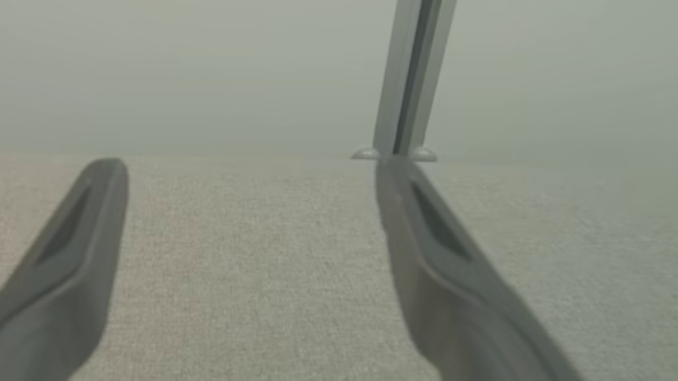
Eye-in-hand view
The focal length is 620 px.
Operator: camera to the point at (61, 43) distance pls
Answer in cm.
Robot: Approximately 65.2 centimeters.
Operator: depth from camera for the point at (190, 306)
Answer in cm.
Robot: Approximately 30.4 centimeters.
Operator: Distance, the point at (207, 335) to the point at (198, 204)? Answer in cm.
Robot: Approximately 12.4 centimeters.
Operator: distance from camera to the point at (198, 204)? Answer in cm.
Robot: Approximately 39.3 centimeters.
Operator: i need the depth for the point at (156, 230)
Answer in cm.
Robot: Approximately 35.7 centimeters.
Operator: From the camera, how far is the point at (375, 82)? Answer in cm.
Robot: Approximately 75.3 centimeters.
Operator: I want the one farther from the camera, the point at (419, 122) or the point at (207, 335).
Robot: The point at (419, 122).
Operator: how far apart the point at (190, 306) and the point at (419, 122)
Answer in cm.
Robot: Approximately 54.7 centimeters.
